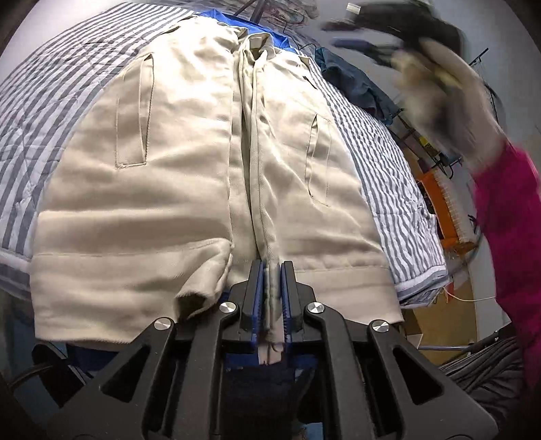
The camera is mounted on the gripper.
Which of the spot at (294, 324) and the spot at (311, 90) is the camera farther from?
spot at (311, 90)
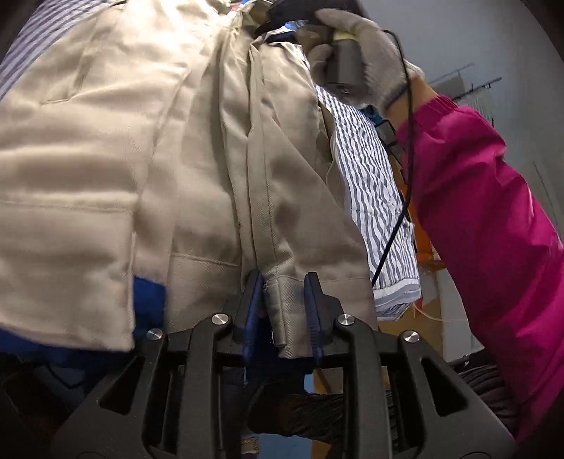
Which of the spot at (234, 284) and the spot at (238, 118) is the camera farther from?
spot at (238, 118)
